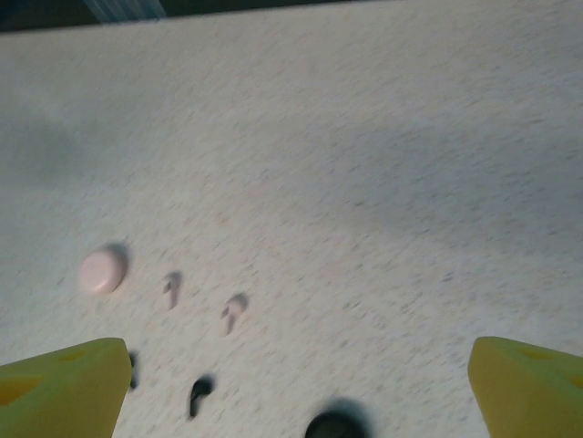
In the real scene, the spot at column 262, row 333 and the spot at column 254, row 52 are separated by 13.8 in, point to point.
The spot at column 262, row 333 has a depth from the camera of 12.4 in.
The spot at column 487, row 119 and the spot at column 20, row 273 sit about 21.0 in from each other.
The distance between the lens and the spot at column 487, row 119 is 13.5 in.
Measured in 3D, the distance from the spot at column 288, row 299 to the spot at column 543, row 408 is 10.3 in.
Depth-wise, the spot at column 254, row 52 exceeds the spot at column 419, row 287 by 6.3 in.
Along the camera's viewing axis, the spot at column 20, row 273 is 16.2 in out.
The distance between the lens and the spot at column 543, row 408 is 2.6 in.
